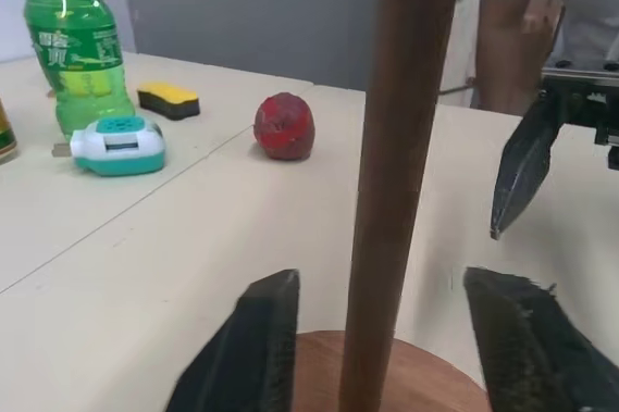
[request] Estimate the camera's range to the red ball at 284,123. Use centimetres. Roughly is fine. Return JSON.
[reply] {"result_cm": 37}
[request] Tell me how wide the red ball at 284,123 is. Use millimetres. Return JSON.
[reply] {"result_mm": 53}
